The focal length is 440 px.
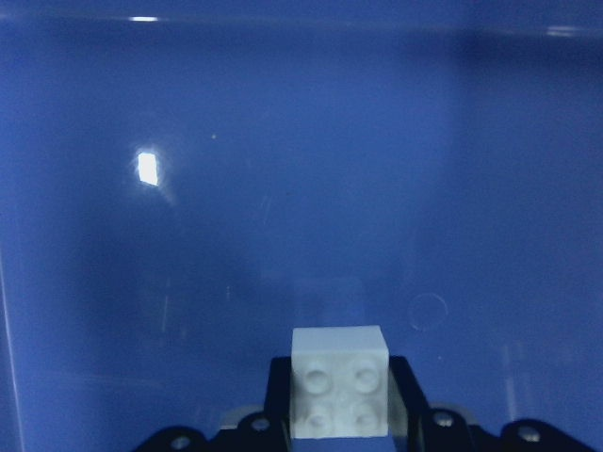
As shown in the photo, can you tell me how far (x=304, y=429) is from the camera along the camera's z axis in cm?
14.5

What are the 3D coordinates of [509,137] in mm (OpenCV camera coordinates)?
(78, -35, 166)

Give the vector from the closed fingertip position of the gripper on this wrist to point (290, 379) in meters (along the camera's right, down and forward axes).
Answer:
(-0.017, -0.009, -0.019)

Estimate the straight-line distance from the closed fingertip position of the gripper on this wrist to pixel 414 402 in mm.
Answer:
42

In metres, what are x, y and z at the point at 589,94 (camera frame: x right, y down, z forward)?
(0.107, -0.050, 0.163)

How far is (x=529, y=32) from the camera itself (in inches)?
6.21

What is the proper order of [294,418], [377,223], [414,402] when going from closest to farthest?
[414,402]
[294,418]
[377,223]

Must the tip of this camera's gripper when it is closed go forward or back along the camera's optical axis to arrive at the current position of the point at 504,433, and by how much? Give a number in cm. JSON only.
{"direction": "back", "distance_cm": 5.5}

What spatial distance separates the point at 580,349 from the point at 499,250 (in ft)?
0.195

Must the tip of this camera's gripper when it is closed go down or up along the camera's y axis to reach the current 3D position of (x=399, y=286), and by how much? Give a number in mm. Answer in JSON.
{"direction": "up", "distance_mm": 33}

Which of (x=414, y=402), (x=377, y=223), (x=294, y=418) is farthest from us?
(x=377, y=223)

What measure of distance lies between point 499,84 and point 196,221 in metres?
0.126

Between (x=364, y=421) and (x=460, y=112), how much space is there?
11.6 cm

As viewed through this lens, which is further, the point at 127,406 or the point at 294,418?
the point at 127,406

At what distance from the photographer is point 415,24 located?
0.513ft

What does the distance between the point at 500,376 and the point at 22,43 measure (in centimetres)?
23.0

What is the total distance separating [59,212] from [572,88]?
0.660ft

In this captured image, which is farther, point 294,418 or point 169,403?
point 169,403

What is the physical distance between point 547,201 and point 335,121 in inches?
3.53

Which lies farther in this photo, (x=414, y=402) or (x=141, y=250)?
(x=141, y=250)

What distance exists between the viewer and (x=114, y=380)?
187 millimetres

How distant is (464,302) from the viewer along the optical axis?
18.0 cm

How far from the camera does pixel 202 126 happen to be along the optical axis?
164mm

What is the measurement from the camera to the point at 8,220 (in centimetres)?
17.1

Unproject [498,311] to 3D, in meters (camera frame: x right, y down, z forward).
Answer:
(0.081, 0.035, 0.182)

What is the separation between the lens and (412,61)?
160mm

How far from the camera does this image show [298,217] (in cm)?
17.2
